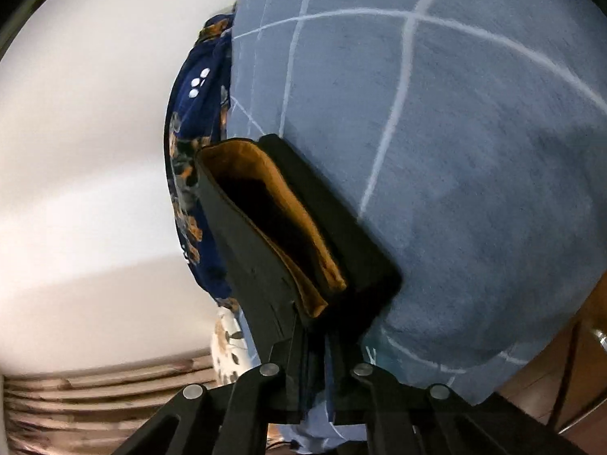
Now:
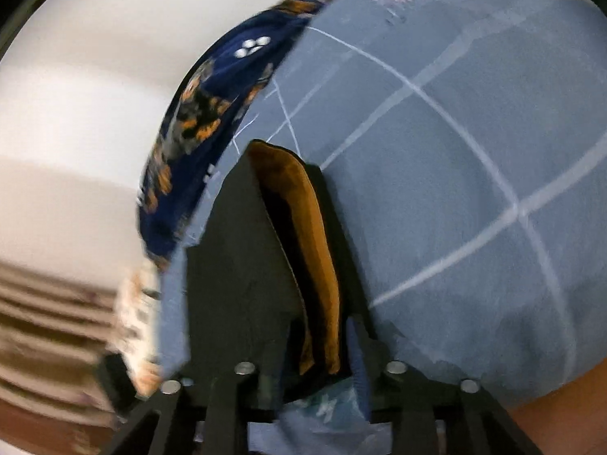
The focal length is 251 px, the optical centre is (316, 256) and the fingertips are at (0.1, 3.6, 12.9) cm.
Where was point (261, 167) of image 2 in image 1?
[222, 167]
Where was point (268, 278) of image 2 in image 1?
[256, 254]
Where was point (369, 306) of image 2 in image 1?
[357, 221]
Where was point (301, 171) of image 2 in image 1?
[251, 146]
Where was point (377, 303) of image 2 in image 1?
[362, 214]
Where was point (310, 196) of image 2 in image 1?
[265, 160]
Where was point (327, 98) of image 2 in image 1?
[261, 79]
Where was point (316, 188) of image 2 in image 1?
[269, 150]
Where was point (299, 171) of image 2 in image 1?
[250, 147]
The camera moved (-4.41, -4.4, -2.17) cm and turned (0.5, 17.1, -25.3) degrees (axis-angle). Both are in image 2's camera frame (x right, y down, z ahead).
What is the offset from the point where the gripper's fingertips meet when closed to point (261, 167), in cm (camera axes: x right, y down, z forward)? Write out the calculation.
Same point in image 1: (222, 167)
Lens distortion: significant, but it mostly cancels in the depth
Corrected for the turn = (222, 167) rotated by (-0.5, -17.1, 25.3) degrees = (184, 103)
Parallax in x = 184 - 261 = -77 px
Pixels from centre = 184 - 316 = -132 px
Depth = (focal length * move right - pixels from centre * move ahead) / parallax = (251 * (-4.41) - (-132) * (-2.17)) / (-77) = (-1106.91 - 286.44) / (-77) = -1393.35 / (-77) = 18.1 cm
Right of the camera: about -4.3 cm
Down from the camera: about -6.9 cm
From the fingertips = (right, down, depth) - fingertips = (-4.3, -6.9, 18.1) - (0.1, 3.6, 12.9) = (-4.4, -10.5, 5.2) cm
Between the fingers? no
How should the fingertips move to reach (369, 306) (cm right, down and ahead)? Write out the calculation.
Same point in image 1: (357, 221)
Lens distortion: small
Corrected for the turn = (357, 221) rotated by (-0.5, -17.1, 25.3) degrees = (294, 228)
Parallax in y = 228 - 306 = -78 px
Pixels from centre = 228 - 256 = -28 px
Depth = (focal length * move down - pixels from centre * move ahead) / parallax = (251 * (-4.4) - (-28) * (-2.17)) / (-78) = (-1104.4 - 60.76) / (-78) = -1165.16 / (-78) = 14.9 cm
Right of the camera = (x - centre x) * depth / focal length = (369 - 316) * 14.9 / 251 = 3.1 cm
Down from the camera = (y - centre y) * depth / focal length = (306 - 256) * 14.9 / 251 = 3.0 cm
From the fingertips = (right, down, depth) - fingertips = (3.1, 3.0, 14.9) - (0.1, 3.6, 12.9) = (3.0, -0.6, 2.0) cm
Between the fingers? no
